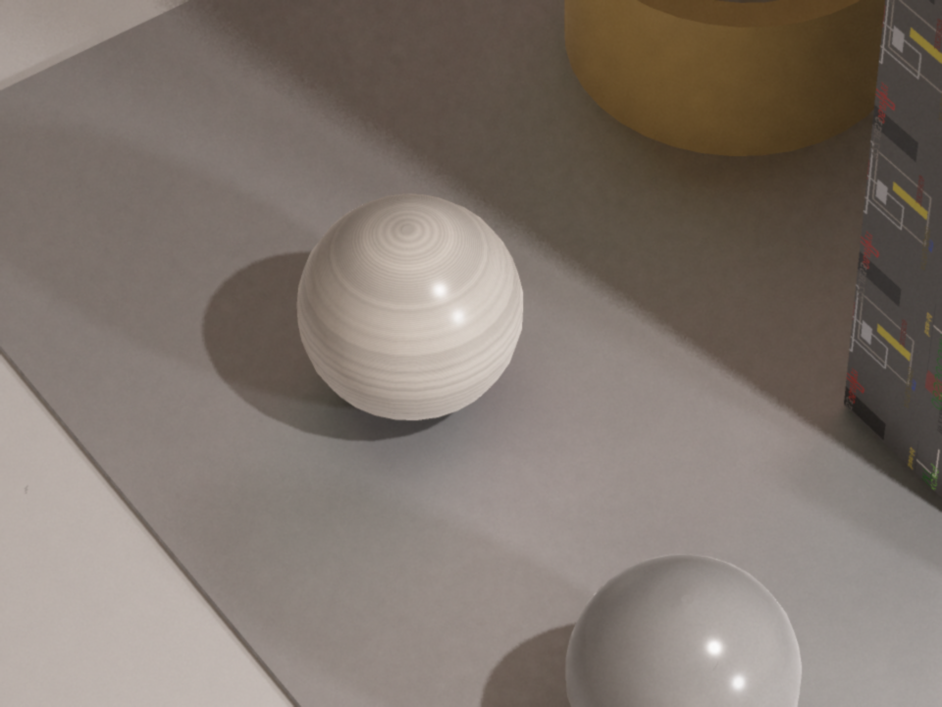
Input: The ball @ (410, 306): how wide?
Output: roughly 5.6 cm
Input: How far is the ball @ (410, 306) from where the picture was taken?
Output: roughly 93.8 cm
